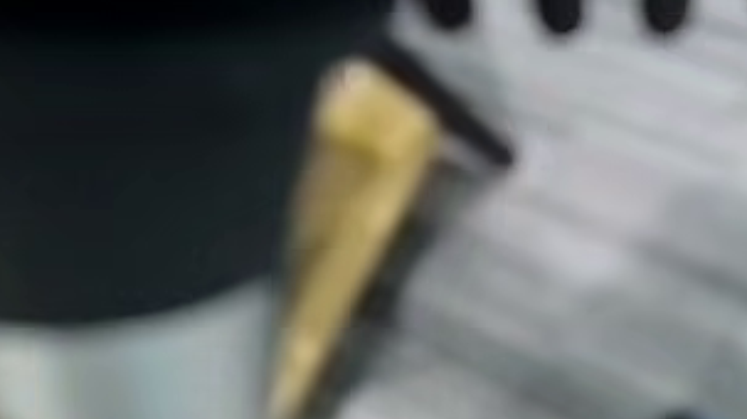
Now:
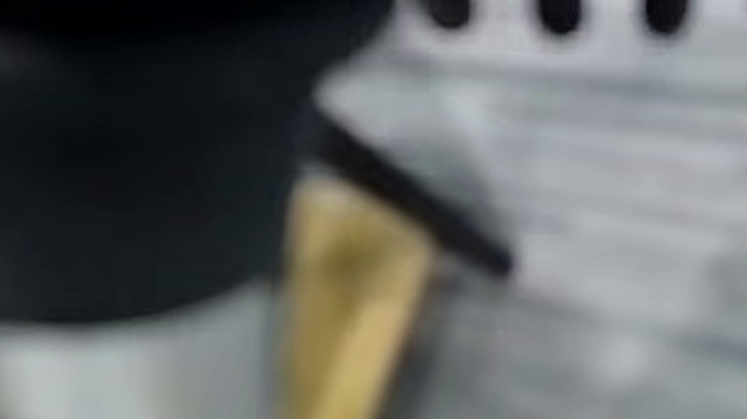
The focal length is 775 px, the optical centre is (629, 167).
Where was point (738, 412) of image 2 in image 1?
[693, 326]
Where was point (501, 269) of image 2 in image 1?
[502, 163]
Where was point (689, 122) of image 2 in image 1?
[700, 52]
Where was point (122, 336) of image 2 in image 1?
on the gripper
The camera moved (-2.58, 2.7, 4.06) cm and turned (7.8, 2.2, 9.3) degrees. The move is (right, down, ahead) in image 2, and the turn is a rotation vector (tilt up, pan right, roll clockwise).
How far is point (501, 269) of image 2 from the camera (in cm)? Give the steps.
Same point in image 1: (502, 163)
Lens distortion: small
With the camera's turn undone = (502, 163) rotated by (-7.8, -2.2, -9.3) degrees = (480, 292)
Shift in y = 292 - 269 = 23 px
Pixels from centre = 292 - 167 = 125 px
Depth = (focal length * move down - pixels from centre * move ahead) / shift = (775 * 2.7 - 125 * 4.06) / 23 = (2092.5 - 507.5) / 23 = 1585 / 23 = 68.9 cm
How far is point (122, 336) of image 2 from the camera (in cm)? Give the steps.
Same point in image 1: it moves with the camera, so can't triangulate
Estimated depth: about 9.4 cm
